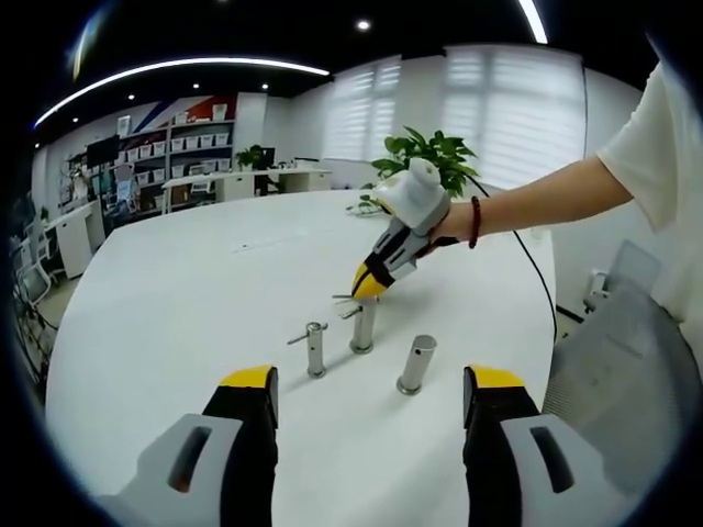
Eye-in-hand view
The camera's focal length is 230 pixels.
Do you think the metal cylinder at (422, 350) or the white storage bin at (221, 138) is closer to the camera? metal cylinder
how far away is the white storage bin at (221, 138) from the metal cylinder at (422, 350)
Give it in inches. 218.5
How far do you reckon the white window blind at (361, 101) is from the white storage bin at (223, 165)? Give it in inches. 127.7
